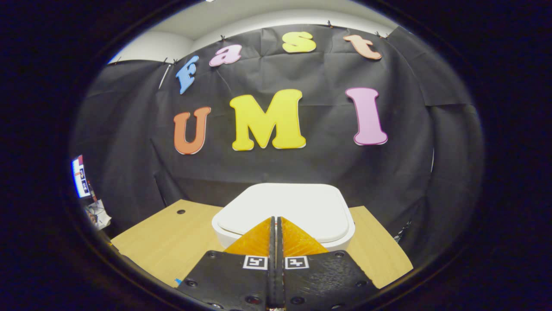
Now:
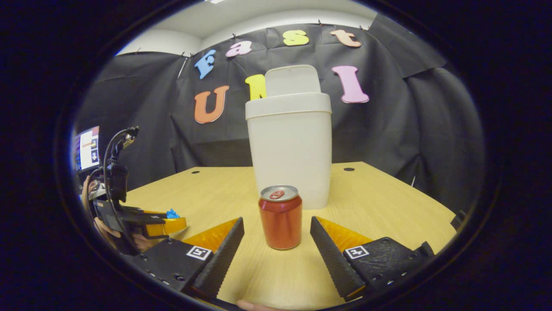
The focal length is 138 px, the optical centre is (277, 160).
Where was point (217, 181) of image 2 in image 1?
[205, 236]
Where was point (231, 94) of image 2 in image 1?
[213, 120]
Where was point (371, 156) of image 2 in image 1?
[373, 202]
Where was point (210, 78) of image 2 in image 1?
[190, 94]
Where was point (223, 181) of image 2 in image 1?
[210, 238]
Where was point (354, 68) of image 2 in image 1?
[374, 92]
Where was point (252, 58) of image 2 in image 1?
[240, 69]
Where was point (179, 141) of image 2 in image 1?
[162, 169]
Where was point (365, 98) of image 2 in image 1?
[383, 139]
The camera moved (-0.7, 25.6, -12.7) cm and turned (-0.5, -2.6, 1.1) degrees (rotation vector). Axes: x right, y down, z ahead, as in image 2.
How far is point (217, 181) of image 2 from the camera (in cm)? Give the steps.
In image 1: (205, 236)
Lens distortion: too large to triangulate
Estimated depth ≈ 58.1 cm
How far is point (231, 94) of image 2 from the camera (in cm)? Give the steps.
In image 1: (213, 120)
Lens distortion: too large to triangulate
Estimated depth ≈ 78.0 cm
